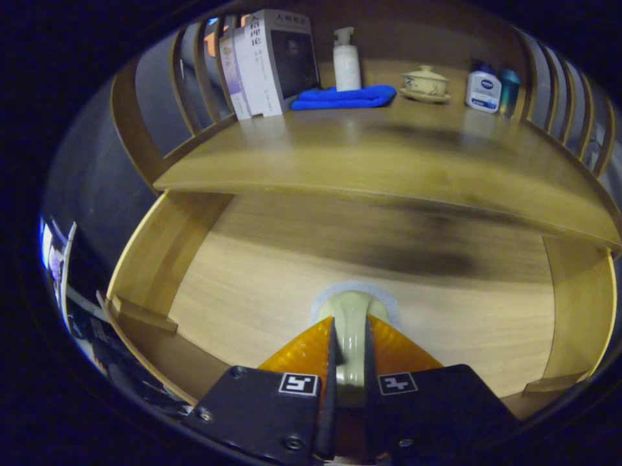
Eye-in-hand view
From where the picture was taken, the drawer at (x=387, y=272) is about 19.0 cm away.
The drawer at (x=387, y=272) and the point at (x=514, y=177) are 15.6 cm apart.
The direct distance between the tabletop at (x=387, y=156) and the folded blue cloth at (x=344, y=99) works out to 18.5 cm.
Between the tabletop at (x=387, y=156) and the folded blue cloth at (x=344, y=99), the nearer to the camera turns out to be the tabletop.
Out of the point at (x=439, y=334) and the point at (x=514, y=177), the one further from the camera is the point at (x=439, y=334).
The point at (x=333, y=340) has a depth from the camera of 10.4 cm.
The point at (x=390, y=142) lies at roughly 14.7 cm from the camera.
